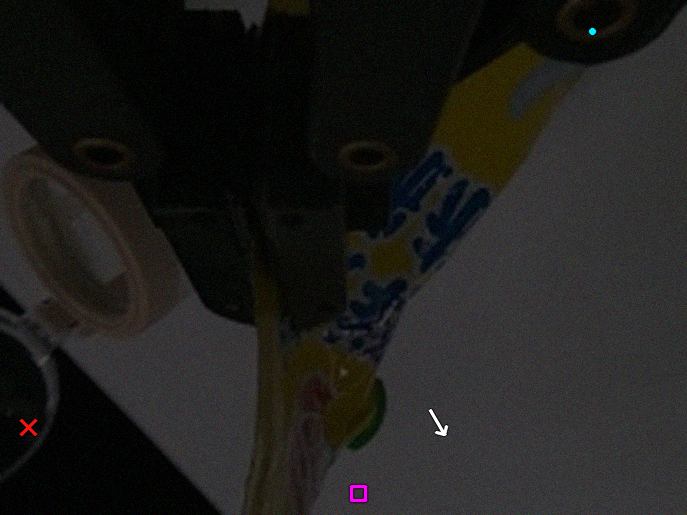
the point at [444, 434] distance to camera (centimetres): 34.6
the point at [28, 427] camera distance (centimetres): 28.5
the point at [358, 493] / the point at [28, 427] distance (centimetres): 20.2
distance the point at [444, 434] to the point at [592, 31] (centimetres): 30.5
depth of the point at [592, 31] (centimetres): 6.1
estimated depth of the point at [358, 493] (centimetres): 41.8
